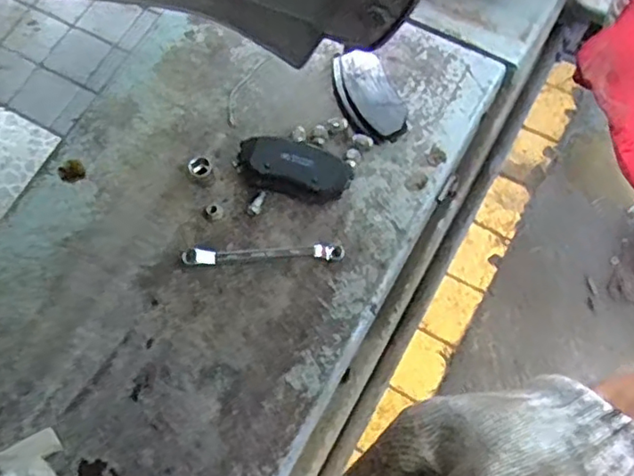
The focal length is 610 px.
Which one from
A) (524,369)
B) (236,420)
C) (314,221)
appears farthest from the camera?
(524,369)

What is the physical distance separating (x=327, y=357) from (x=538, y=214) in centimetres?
98.2

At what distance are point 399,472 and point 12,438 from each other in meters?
0.614

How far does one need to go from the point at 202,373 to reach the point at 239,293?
0.338 ft

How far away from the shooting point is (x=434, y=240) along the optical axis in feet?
2.666

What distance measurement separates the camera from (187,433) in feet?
2.285

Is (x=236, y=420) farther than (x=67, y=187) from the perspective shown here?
No

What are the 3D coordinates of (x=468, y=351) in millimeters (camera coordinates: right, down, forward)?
(356, 266, 1418)

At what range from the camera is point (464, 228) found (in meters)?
0.893

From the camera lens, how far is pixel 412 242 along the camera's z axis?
0.755 metres

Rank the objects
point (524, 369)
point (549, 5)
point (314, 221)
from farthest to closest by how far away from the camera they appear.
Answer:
point (524, 369)
point (549, 5)
point (314, 221)

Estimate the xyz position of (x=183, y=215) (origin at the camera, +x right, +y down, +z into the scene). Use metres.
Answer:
(-0.168, -0.029, 0.776)

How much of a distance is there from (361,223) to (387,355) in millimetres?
197

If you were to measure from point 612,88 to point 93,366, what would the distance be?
75.3 centimetres

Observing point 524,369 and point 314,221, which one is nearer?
point 314,221

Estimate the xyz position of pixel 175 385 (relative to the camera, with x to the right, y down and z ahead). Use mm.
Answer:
(-164, 172, 714)

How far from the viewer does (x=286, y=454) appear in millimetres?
675

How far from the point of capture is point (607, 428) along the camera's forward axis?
0.757 feet

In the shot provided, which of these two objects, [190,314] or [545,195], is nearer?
[190,314]

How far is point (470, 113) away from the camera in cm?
80.2

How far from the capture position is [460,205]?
32.81 inches

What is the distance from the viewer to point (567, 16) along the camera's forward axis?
97.4 centimetres

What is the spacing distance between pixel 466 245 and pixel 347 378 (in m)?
0.825
